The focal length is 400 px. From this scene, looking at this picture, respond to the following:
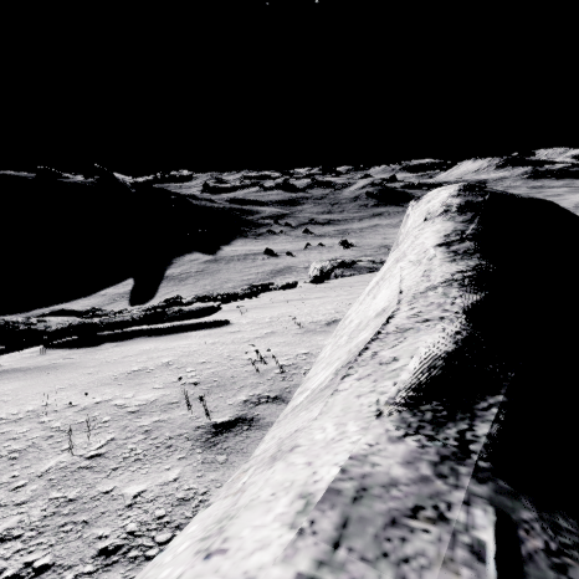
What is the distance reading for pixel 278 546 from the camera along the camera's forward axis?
3.31 feet

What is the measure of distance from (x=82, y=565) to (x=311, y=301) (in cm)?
688

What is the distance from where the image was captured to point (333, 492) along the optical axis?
1.18 m

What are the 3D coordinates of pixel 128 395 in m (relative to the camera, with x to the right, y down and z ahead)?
(-1.12, 0.75, 2.72)

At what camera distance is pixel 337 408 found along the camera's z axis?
5.70ft

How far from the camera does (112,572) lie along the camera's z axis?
121 centimetres

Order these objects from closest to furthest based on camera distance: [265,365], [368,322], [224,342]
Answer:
[368,322]
[265,365]
[224,342]

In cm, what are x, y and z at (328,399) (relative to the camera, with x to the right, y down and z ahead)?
(19, 53, 185)

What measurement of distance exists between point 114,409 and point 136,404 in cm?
13

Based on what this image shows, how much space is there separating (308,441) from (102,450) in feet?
3.73

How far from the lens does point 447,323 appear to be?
2222mm

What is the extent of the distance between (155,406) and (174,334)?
2528 mm

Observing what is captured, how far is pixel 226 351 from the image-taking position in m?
3.73

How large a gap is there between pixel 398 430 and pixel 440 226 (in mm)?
2927

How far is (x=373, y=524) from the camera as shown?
3.46 ft

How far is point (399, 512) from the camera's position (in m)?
1.09

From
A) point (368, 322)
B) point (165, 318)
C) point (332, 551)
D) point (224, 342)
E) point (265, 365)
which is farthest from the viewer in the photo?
point (165, 318)

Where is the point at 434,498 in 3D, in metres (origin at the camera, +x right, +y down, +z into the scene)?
(0.43, 0.63, 1.14)

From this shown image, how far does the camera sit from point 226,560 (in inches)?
40.0

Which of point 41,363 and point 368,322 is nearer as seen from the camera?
point 368,322

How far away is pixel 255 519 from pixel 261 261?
202ft

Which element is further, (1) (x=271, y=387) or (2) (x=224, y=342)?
(2) (x=224, y=342)

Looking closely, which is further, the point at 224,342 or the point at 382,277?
the point at 224,342
